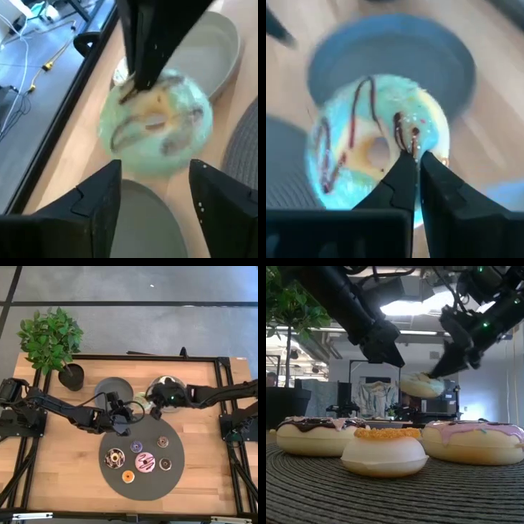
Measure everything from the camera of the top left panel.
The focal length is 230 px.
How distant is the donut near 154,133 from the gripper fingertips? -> 0.045 metres.
